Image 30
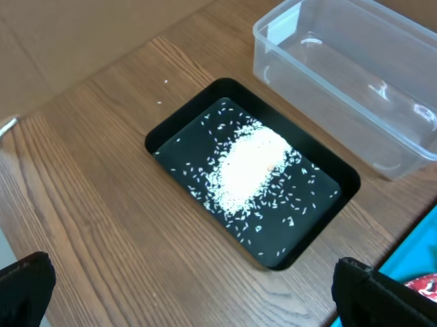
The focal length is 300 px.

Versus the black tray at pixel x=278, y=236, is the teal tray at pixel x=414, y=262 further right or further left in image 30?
Right.
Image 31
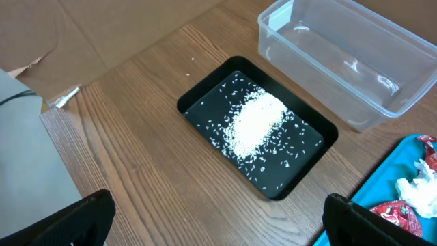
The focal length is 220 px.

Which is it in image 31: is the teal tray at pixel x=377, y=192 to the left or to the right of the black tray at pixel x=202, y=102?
Right.
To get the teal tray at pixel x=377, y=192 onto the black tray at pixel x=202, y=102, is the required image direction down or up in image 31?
Up.
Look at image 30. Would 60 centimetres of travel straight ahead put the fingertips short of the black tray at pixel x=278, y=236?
No.
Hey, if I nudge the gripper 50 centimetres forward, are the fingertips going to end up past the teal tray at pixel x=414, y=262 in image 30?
Yes.
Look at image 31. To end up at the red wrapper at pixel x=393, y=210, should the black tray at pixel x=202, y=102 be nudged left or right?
Right.
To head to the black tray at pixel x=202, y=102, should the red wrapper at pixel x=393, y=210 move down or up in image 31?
Up.
